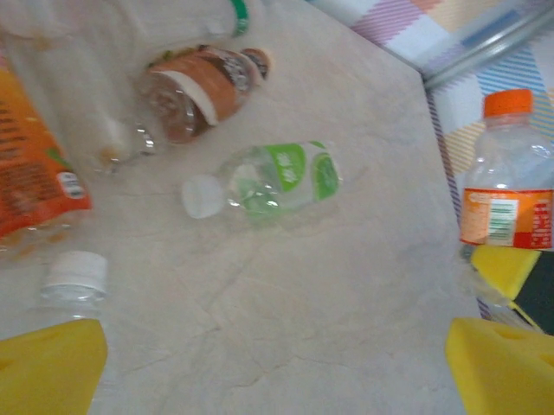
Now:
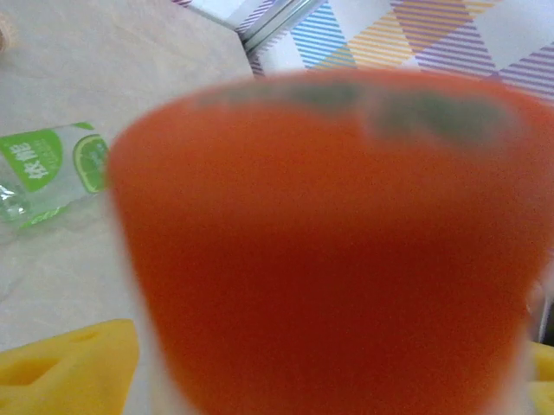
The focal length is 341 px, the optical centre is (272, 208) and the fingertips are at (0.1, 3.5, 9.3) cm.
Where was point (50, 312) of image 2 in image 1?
[265, 292]
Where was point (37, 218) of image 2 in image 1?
[273, 213]
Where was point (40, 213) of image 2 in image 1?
[282, 210]
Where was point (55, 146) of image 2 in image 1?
[301, 158]
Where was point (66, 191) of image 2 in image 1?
[302, 196]
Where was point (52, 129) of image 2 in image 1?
[298, 144]
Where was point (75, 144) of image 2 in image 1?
[313, 159]
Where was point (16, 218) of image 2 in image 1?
[265, 211]
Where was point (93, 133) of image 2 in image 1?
[324, 152]
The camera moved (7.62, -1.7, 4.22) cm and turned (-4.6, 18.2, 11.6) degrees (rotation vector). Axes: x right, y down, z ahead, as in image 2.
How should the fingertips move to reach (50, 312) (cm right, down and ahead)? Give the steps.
In image 1: (265, 292)
Lens distortion: small
Corrected for the turn = (265, 292) rotated by (4.6, -18.2, -11.6) degrees = (169, 278)
Parallax in x = 169 − 50 = 119 px
Pixels from centre = 169 − 272 = -103 px
Depth = (focal length × move right − pixels from centre × move ahead) / parallax = (341 × 7.62 − (-103) × 4.22) / 119 = (2598.42 − (-434.66)) / 119 = 3033.08 / 119 = 25.5 cm
Right of the camera ≈ -16.8 cm
Down from the camera ≈ 7.9 cm
From the fingertips = (right, down, depth) − fingertips = (-16.8, 7.9, 25.5) − (0.1, 3.5, 9.3) = (-16.9, 4.4, 16.2) cm
Would closing now pinch that exact spot? no
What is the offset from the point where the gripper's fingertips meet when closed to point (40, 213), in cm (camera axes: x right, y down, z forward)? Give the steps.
In image 1: (282, 210)
Lens distortion: small
Corrected for the turn = (282, 210) rotated by (4.6, -18.2, -11.6) degrees = (169, 191)
Parallax in x = 169 − 40 = 129 px
Pixels from centre = 169 − 272 = -103 px
Depth = (focal length × move right − pixels from centre × move ahead) / parallax = (341 × 7.62 − (-103) × 4.22) / 129 = (2598.42 − (-434.66)) / 129 = 3033.08 / 129 = 23.5 cm
Right of the camera ≈ -16.2 cm
Down from the camera ≈ 0.4 cm
From the fingertips = (right, down, depth) − fingertips = (-16.2, 0.4, 23.5) − (0.1, 3.5, 9.3) = (-16.3, -3.1, 14.2) cm
Would closing now pinch that exact spot? no
